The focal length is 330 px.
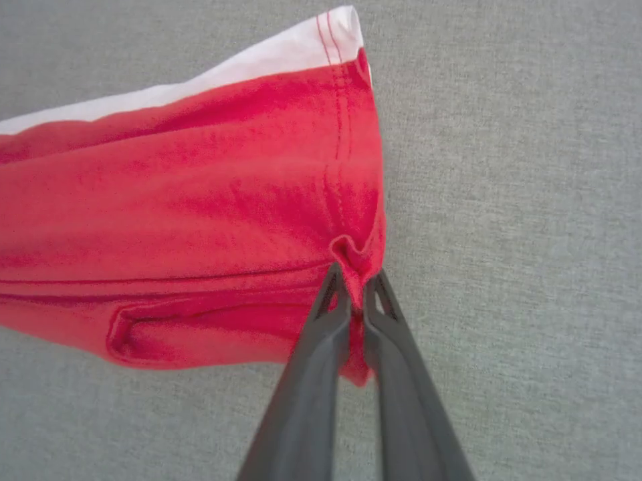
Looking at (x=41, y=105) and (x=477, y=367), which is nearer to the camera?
(x=477, y=367)

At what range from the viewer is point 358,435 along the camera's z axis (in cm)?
13.5

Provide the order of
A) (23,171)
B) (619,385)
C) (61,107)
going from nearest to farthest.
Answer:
(619,385)
(23,171)
(61,107)

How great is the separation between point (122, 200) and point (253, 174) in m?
0.067

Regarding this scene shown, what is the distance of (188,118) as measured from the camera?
0.161 m

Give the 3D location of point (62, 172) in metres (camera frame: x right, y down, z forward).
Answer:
(-0.126, -0.033, 0.166)

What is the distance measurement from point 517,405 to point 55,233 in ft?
0.709

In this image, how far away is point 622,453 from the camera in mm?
118

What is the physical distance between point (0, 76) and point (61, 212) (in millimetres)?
138

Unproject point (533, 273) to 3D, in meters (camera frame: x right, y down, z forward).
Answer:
(0.091, 0.014, 0.134)

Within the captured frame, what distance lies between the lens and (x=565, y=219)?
136 millimetres

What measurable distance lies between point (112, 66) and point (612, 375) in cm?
29.7

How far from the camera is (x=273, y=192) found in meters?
0.133

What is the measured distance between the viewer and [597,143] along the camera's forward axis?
5.50 inches

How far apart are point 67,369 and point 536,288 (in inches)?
8.77

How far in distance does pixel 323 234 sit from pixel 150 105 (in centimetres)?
11.8

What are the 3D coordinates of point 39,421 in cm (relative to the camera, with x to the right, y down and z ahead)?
(-14.0, 9.1, 16.9)

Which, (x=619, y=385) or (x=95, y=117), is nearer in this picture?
(x=619, y=385)

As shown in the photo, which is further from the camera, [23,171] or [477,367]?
[23,171]

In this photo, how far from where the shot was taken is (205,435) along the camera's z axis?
0.490ft

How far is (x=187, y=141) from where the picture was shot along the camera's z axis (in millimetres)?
157

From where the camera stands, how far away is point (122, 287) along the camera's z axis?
0.148 meters

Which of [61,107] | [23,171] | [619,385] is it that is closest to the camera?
[619,385]
